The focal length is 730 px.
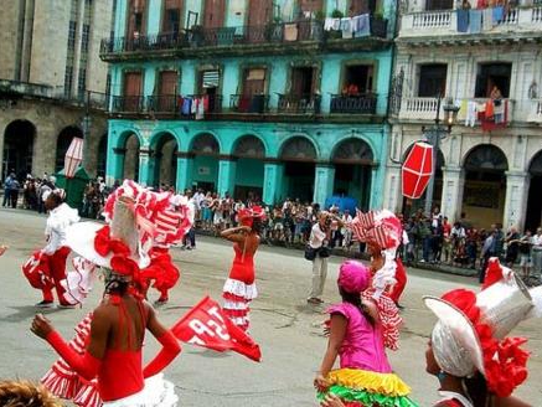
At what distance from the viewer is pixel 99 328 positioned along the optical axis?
13.0 feet

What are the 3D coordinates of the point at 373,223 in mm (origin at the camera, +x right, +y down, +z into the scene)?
(1303, 259, 9149)

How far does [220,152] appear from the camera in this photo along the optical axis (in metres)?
33.6

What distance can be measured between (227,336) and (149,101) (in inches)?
1314

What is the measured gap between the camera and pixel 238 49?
32363 millimetres

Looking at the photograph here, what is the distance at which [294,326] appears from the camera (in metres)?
10.7

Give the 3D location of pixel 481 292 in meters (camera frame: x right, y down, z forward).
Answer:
(0.94, 0.40, 3.20)

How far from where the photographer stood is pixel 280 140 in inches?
1228

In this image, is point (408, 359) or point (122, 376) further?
point (408, 359)

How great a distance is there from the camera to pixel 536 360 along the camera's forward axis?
10059 millimetres

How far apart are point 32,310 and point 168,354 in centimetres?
657

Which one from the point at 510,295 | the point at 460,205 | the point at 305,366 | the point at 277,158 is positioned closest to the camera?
the point at 510,295

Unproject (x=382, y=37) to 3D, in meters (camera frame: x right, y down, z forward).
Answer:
(4.33, -6.42, 27.99)

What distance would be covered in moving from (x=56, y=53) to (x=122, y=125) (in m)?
17.9

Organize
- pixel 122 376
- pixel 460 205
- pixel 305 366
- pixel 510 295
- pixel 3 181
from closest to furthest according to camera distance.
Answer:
pixel 510 295 < pixel 122 376 < pixel 305 366 < pixel 460 205 < pixel 3 181

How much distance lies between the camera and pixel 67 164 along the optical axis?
31.9 metres

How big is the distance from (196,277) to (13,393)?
1288 centimetres

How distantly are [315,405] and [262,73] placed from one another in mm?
26306

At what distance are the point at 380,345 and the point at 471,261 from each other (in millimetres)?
18573

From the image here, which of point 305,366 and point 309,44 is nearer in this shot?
point 305,366

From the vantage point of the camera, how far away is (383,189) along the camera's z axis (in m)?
27.7

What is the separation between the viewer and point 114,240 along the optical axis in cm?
420
